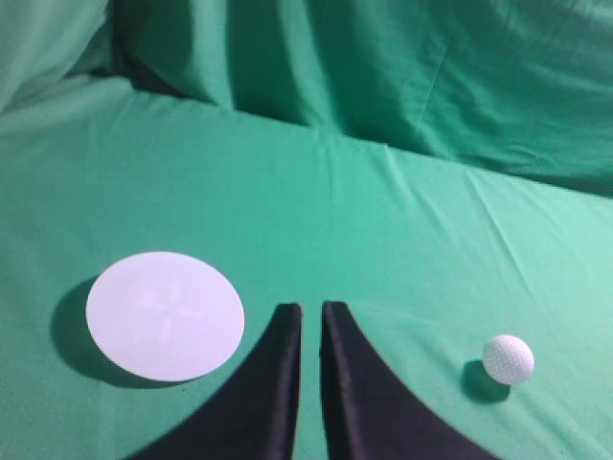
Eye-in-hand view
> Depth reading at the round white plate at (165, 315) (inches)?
Estimated at 14.3 inches.
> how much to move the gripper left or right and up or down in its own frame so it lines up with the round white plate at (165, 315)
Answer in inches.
It's 4.4 inches to the left and 5.2 inches down.
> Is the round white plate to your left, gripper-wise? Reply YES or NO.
YES.
